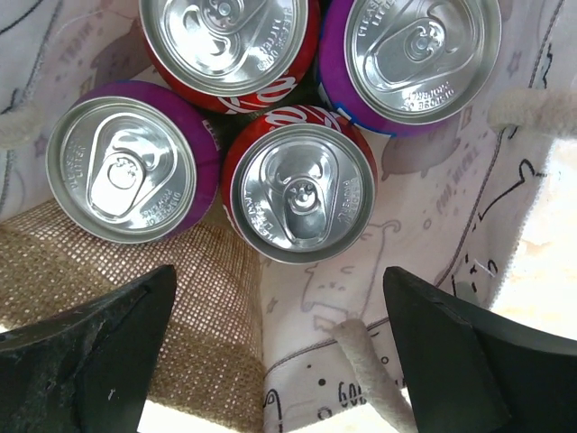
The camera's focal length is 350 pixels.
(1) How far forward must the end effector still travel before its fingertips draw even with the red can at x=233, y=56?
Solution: Approx. 3.6 centimetres.
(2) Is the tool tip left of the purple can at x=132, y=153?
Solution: No.
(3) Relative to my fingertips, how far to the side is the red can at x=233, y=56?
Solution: 1.4 centimetres left.
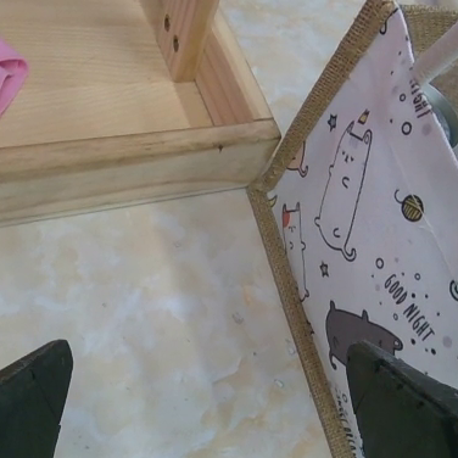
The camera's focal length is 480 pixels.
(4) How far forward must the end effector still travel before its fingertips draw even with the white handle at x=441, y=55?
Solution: Approx. 10.3 centimetres.
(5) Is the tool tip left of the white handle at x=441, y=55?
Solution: Yes.
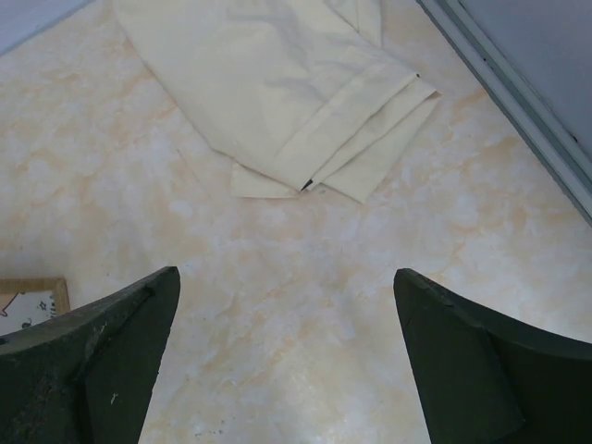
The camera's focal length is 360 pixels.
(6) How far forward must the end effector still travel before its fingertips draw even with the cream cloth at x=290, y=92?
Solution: Approx. 20.3 centimetres.
